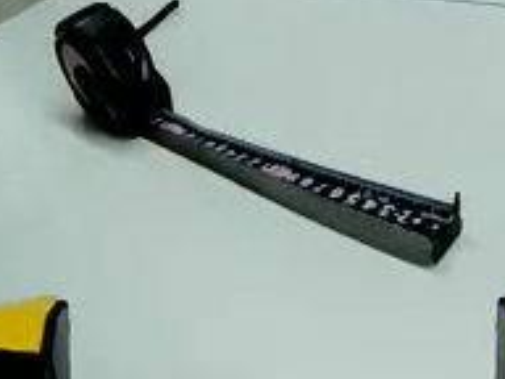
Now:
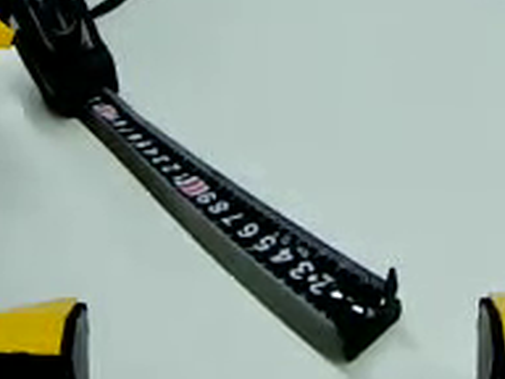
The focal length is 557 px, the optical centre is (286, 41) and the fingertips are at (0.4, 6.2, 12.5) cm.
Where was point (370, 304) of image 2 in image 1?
[444, 220]
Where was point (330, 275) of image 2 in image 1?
[408, 209]
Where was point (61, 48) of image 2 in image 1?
[128, 79]
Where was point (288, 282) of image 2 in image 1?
[382, 219]
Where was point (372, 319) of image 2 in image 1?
[446, 232]
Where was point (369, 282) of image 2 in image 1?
[439, 208]
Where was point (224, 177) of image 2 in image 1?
[302, 161]
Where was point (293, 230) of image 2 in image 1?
[370, 186]
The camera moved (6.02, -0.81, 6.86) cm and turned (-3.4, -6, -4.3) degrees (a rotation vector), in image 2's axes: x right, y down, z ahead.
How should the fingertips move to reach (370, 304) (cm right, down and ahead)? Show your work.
Same point in image 1: (444, 220)
Lens distortion: large, but it mostly cancels out here
With the camera's turn undone = (444, 220) rotated by (3.4, 6, 4.3) degrees = (493, 203)
Shift in x = 493 - 370 = 123 px
Pixels from centre = 493 - 286 = 207 px
Depth = (focal length × move right - pixels from centre × move ahead) / shift = (557 × 6.02 - 207 × 6.86) / 123 = (3353.14 - 1420.02) / 123 = 1933.12 / 123 = 15.7 cm
Right of the camera ≈ 2.6 cm
Down from the camera ≈ 8.1 cm
Offset = (right, down, depth) - fingertips = (2.6, 8.1, 15.7) - (0.4, 6.2, 12.5) = (2.2, 1.9, 3.2) cm
Between the fingers? no
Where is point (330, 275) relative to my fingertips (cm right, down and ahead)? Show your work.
Same point in image 1: (408, 209)
Lens distortion: large, but it mostly cancels out here
With the camera's turn undone = (408, 209) rotated by (3.4, 6, 4.3) degrees = (456, 189)
Shift in x = 456 - 330 = 126 px
Pixels from centre = 456 - 286 = 170 px
Depth = (focal length × move right - pixels from centre × move ahead) / shift = (557 × 6.02 - 170 × 6.86) / 126 = (3353.14 - 1166.2) / 126 = 2186.94 / 126 = 17.4 cm
Right of the camera ≈ 1.4 cm
Down from the camera ≈ 7.7 cm
Offset = (right, down, depth) - fingertips = (1.4, 7.7, 17.4) - (0.4, 6.2, 12.5) = (1.0, 1.5, 4.9) cm
Between the fingers? no
